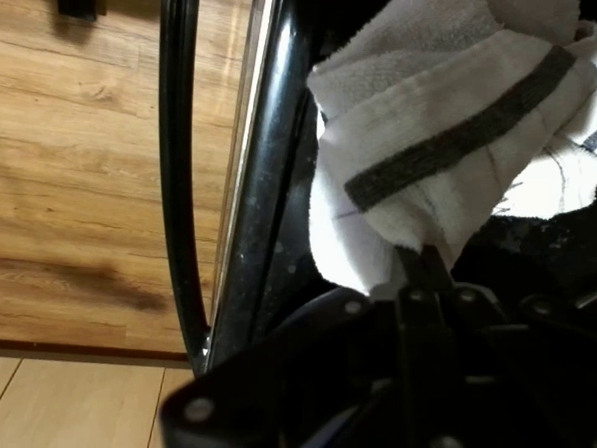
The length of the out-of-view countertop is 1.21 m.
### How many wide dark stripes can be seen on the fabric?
There is one wide dark stripe.

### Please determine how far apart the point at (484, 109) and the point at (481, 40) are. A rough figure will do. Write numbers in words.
Three centimetres.

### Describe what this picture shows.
A black gripper is at a crumpled white towel on a glossy black surface, with a curved black bar and a brown wood-grain surface beside it.

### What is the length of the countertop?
The countertop is 1.21 m long.

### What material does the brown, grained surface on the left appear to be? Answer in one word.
Wood

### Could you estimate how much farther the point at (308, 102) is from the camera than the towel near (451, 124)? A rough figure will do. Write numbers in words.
Eight centimetres.

